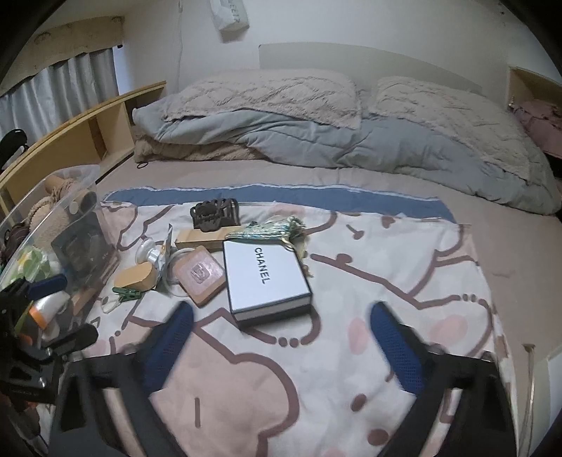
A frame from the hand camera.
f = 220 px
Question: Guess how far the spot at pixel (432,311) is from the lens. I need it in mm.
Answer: About 234 millimeters

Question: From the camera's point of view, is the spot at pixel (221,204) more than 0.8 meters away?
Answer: No

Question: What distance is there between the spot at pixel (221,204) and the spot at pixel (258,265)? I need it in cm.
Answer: About 14.9 centimeters

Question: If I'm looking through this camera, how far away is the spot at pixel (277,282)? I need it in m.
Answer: About 0.245 meters

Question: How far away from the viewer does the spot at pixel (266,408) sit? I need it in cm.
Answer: About 17.9 centimeters

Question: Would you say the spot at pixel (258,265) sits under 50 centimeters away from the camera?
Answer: Yes

